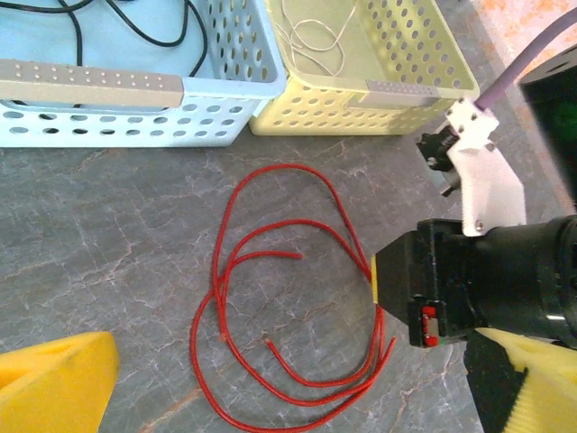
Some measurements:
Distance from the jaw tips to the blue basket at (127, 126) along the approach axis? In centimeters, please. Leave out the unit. 14.5
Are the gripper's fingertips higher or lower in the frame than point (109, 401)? higher
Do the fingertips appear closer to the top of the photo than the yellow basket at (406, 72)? no
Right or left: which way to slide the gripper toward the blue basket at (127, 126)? left
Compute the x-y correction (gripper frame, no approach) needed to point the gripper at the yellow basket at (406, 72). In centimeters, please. 12.5 to the right and 4.7 up
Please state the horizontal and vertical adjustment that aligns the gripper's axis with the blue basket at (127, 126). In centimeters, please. 9.8 to the left and 2.8 up
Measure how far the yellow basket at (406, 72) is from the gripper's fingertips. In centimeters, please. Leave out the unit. 36.9
